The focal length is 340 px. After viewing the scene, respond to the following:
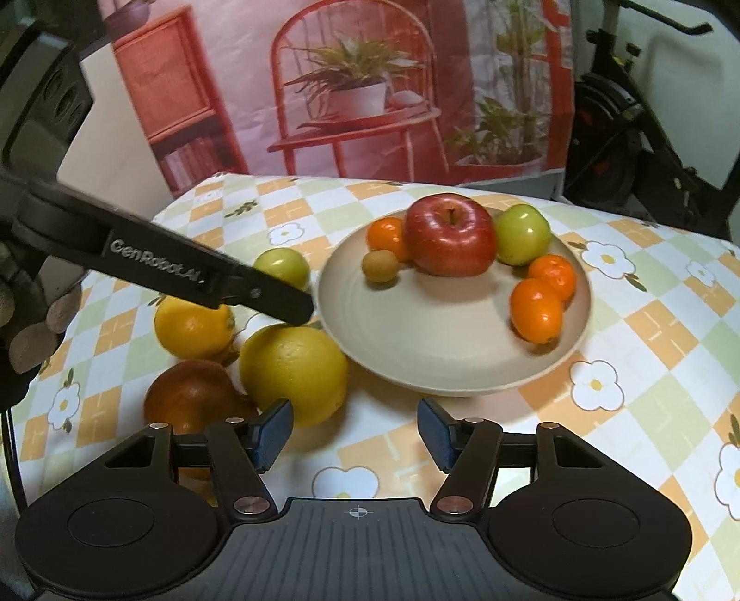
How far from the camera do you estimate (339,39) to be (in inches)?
23.85

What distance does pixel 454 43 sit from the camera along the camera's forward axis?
0.651m

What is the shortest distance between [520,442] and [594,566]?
5.2 centimetres

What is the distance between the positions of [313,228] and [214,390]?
24.9 centimetres

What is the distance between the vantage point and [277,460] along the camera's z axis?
0.189m

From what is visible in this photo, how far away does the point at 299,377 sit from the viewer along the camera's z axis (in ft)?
0.532

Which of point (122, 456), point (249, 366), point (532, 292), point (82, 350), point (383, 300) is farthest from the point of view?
point (82, 350)

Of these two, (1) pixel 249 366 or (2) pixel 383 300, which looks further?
(2) pixel 383 300

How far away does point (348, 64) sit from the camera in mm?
657

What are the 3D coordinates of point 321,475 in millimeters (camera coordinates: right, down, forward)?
(-18, 84, 178)

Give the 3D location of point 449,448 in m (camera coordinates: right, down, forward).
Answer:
(0.029, 0.038, 0.099)

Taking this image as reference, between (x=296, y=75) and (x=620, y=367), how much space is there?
834 millimetres

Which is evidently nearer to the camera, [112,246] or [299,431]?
[112,246]

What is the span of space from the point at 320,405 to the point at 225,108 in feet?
2.597

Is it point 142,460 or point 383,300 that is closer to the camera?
point 142,460

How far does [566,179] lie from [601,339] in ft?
3.979

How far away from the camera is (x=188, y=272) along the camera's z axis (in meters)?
0.105

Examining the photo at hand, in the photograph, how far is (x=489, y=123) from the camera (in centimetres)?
83.3

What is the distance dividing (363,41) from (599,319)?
31.58 inches

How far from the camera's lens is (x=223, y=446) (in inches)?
3.13

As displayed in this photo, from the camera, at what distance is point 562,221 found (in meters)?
0.300

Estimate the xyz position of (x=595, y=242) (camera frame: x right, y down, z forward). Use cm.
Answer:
(23.3, -7.8, 26.8)

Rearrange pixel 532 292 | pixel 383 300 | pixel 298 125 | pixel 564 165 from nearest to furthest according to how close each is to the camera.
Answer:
pixel 532 292 → pixel 383 300 → pixel 298 125 → pixel 564 165
